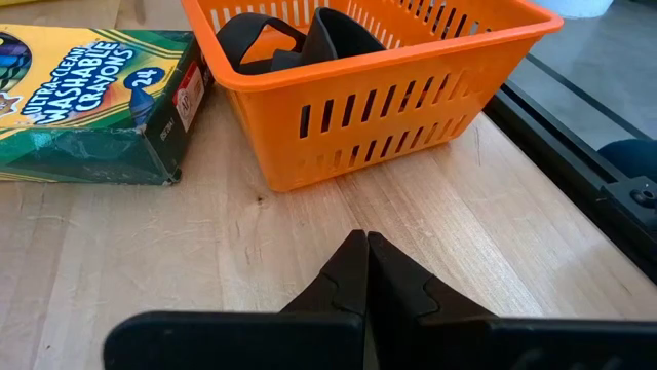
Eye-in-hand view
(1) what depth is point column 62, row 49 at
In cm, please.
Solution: Estimated at 16.3 centimetres.
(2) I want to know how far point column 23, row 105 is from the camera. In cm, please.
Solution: Roughly 14.2 centimetres.
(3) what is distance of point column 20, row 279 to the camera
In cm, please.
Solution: Looks like 13.5 centimetres.
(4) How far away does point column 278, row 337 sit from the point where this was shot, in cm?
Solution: I'd estimate 3.5 centimetres.
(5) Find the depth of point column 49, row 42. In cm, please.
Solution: Somewhere near 16.5 centimetres.
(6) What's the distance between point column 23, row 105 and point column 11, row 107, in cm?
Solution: I'd say 0.4 centimetres.
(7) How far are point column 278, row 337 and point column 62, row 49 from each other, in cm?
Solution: It's about 19.9 centimetres.
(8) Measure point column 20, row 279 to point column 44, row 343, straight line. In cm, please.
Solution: Somewhere around 3.2 centimetres.
